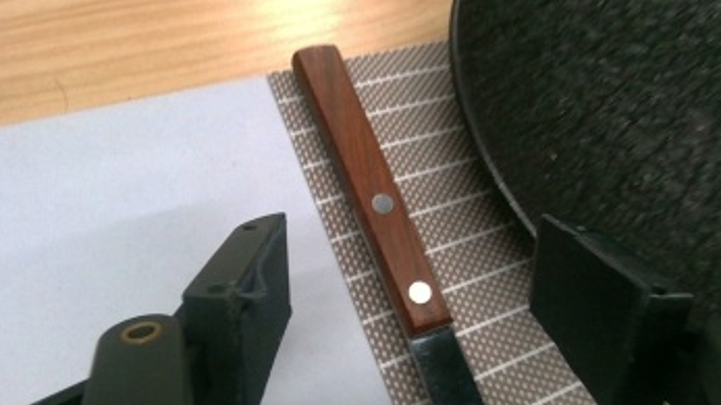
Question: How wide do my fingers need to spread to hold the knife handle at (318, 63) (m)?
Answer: 0.014 meters.

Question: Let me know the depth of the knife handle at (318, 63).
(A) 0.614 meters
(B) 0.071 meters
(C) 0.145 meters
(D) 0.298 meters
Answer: C

